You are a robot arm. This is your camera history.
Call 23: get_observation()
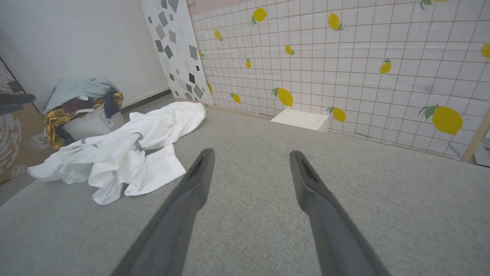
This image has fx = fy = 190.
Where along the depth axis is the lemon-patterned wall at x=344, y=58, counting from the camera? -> 683 millimetres
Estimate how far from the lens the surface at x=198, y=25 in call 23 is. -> 1055 millimetres
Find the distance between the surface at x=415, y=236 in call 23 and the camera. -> 164 millimetres
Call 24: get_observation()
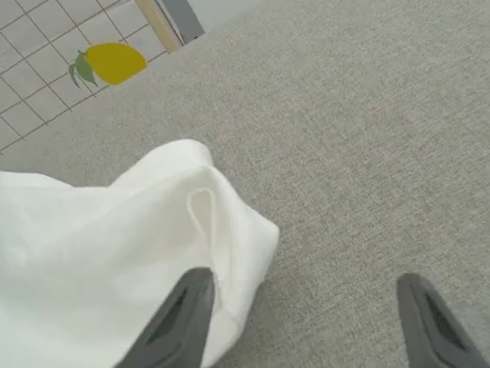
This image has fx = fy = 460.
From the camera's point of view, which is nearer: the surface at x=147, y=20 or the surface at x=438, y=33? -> The surface at x=438, y=33
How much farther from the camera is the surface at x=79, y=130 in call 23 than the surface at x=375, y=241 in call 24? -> 1062 millimetres
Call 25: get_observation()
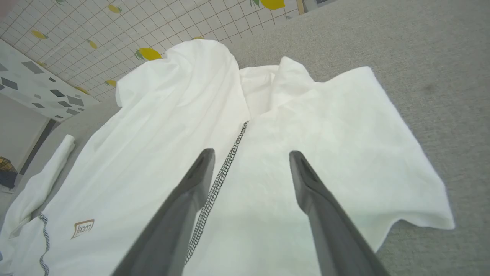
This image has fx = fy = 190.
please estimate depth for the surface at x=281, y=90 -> 202 millimetres
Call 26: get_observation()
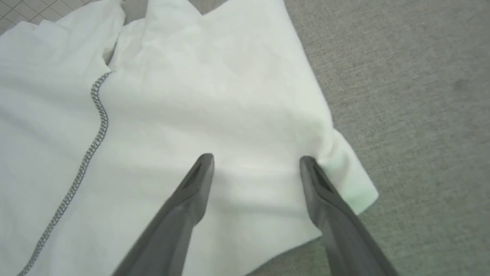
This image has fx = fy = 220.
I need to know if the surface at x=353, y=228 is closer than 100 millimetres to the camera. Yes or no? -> Yes
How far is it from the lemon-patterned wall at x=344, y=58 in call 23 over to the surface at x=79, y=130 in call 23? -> 1583 millimetres
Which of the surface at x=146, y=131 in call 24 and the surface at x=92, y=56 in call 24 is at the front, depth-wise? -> The surface at x=146, y=131 in call 24
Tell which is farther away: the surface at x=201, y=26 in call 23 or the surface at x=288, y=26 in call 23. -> The surface at x=201, y=26 in call 23
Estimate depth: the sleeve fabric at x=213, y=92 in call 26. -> 126 millimetres
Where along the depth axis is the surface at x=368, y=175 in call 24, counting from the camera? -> 186 millimetres
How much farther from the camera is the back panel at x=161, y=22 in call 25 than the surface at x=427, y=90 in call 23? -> 183 millimetres
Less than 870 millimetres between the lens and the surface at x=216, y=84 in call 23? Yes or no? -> No
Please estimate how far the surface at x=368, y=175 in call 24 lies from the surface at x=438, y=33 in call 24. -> 104 millimetres
